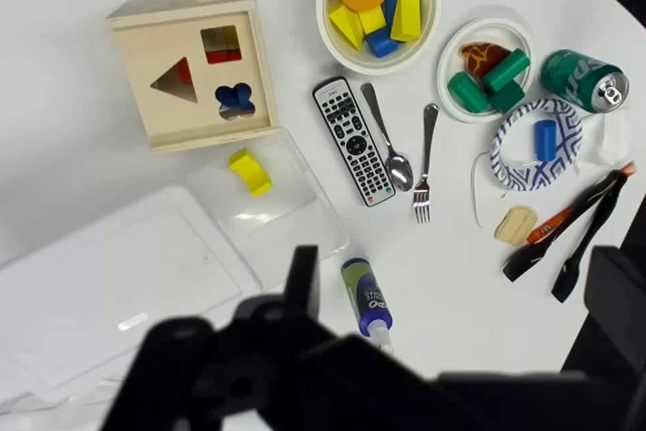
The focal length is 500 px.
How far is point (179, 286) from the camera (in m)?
0.627
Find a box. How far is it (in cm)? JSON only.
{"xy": [307, 230], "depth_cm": 78.1}
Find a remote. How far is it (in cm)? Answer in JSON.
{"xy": [356, 142], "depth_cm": 71.0}
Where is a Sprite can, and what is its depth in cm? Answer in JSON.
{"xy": [582, 80], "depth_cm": 65.8}
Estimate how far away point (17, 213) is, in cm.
67.7
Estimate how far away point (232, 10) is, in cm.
48.0
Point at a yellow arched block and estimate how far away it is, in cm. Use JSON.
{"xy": [250, 173], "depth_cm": 68.2}
